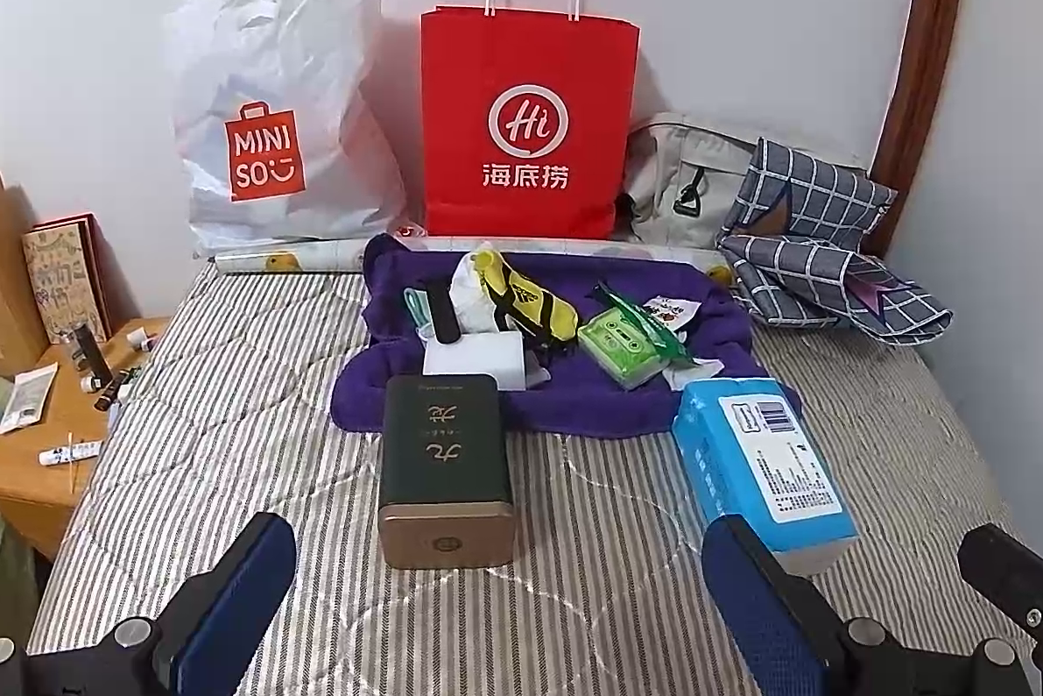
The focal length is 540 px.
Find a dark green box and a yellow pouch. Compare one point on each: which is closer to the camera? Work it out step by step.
Dark green box: pixel (446, 467), depth ≈ 32.1 cm
Yellow pouch: pixel (521, 301), depth ≈ 47.9 cm
Compare the depths: 32.1 < 47.9
Closer to the camera: dark green box
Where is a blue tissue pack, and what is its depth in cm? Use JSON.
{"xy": [762, 467], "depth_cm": 33.5}
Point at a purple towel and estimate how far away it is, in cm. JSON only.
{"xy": [578, 406], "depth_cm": 41.0}
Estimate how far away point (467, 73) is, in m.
0.50
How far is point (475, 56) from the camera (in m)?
0.48
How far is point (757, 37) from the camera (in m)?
0.56
